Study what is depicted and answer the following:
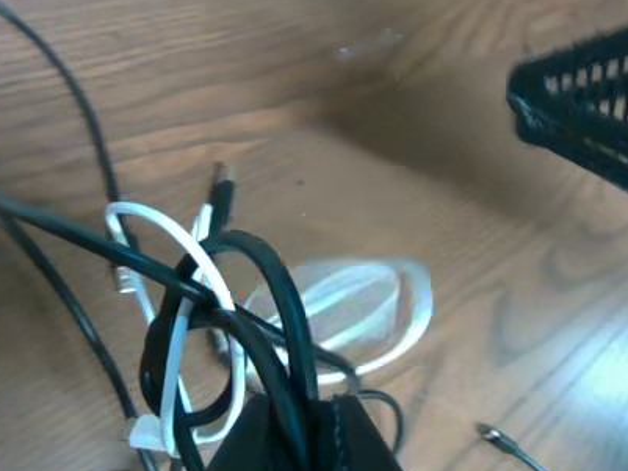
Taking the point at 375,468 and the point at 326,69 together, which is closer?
the point at 375,468

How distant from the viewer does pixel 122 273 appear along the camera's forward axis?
266 millimetres

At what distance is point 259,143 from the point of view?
0.338m

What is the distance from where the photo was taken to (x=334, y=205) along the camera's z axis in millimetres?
346

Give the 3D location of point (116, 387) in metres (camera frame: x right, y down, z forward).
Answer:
(-0.096, 0.074, 0.243)

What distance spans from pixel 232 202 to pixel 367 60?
0.186 metres

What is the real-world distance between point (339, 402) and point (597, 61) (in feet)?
0.563

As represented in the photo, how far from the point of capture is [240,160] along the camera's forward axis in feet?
1.071

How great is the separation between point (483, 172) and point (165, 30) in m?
0.269

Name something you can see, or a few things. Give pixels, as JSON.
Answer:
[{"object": "black cables", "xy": [287, 301]}]

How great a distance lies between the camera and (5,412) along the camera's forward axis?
0.725 ft

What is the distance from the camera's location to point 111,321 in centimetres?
25.5

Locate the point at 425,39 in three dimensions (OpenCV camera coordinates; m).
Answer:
(0.100, -0.176, 0.463)

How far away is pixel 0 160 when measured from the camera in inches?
10.29

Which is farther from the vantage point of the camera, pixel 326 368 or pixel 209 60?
pixel 209 60

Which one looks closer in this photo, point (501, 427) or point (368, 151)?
point (501, 427)

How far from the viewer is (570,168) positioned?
1.601 feet

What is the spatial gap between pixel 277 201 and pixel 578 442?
276 millimetres
